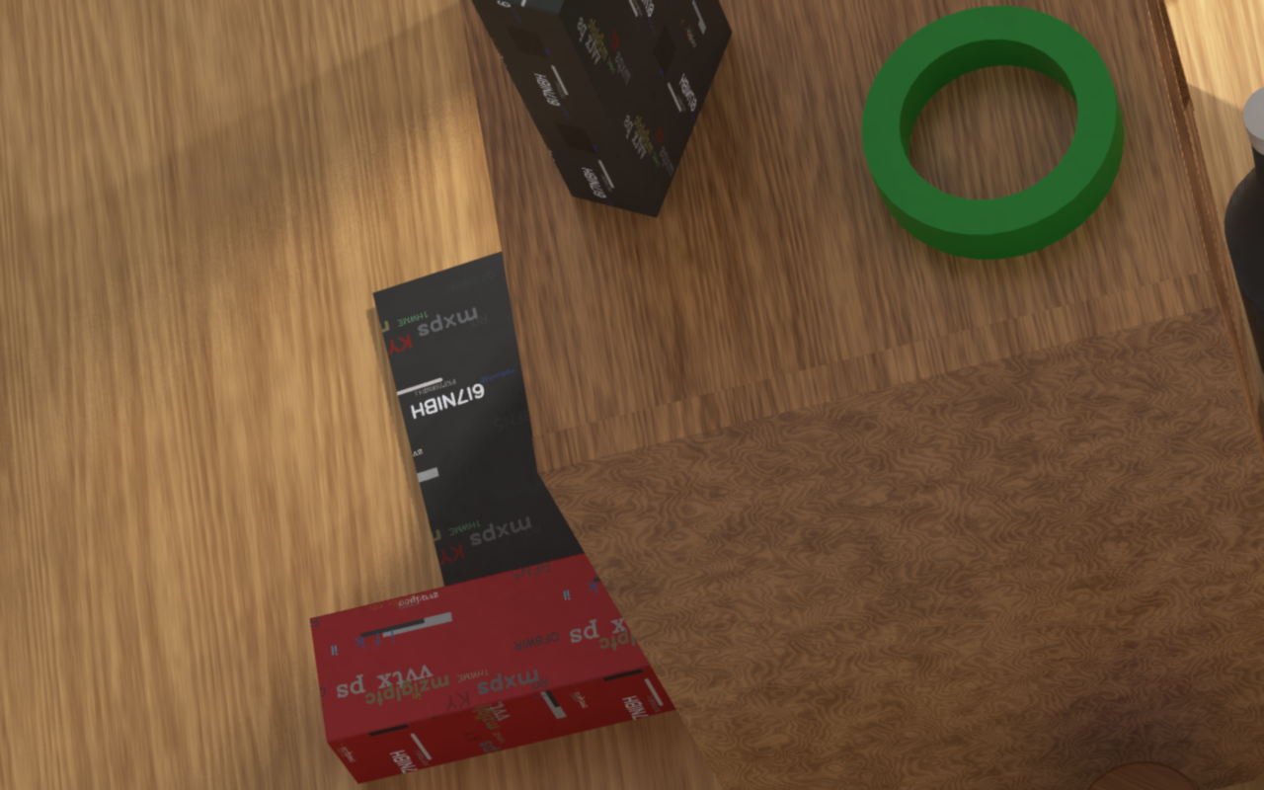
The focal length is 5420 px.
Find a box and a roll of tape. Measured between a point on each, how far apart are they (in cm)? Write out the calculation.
Box: pixel (479, 670), depth ~ 277.0 cm
Roll of tape: pixel (959, 56), depth ~ 230.3 cm
Gap in the image plane ~ 35.8 cm
Depth gap = 277.0 - 230.3 = 46.7 cm
Total distance = sqrt(gap in the image plane**2 + depth gap**2) = sqrt(35.8**2 + 46.7**2) = 58.8 cm
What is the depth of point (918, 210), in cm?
226.7
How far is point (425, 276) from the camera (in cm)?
293.2
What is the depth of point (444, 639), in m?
2.781
